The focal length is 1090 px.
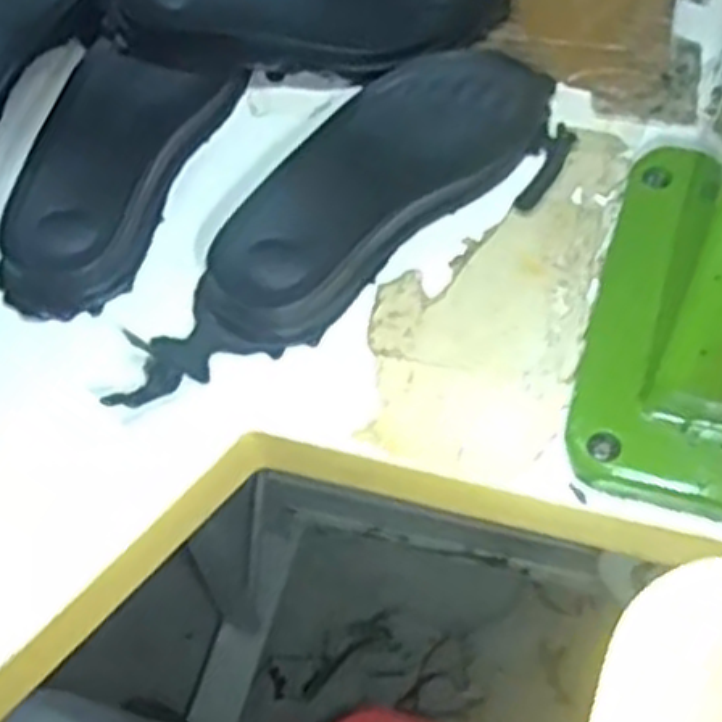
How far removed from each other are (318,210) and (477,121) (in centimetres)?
10.1

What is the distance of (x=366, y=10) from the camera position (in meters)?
0.599

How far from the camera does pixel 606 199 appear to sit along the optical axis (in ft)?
1.784

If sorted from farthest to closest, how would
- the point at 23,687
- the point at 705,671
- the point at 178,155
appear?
the point at 178,155 → the point at 23,687 → the point at 705,671

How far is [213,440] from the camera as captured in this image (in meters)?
0.478

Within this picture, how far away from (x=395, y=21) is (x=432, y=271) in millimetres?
161

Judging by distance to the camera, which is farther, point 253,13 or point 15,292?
point 253,13

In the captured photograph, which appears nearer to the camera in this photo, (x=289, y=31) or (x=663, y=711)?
(x=663, y=711)

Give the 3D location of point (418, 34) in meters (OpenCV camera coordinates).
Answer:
(0.031, -0.178, 0.600)

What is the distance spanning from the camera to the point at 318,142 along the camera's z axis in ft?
1.790

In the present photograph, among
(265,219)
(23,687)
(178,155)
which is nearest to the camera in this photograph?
(23,687)

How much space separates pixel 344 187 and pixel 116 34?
0.561ft

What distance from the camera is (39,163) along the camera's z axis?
552 millimetres

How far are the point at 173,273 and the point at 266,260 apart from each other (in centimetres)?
5.8

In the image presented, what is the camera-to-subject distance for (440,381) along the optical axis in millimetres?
493

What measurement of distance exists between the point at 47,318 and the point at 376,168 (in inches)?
6.89

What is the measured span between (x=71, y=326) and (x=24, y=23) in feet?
0.581

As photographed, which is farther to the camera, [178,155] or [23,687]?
[178,155]

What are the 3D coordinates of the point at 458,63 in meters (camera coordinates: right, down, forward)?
(0.052, -0.157, 0.581)

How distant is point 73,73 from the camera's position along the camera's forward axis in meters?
0.606

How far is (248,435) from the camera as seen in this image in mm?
483

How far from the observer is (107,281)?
52.7 cm

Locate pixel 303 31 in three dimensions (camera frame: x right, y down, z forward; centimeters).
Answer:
(-3.1, -18.0, 60.2)
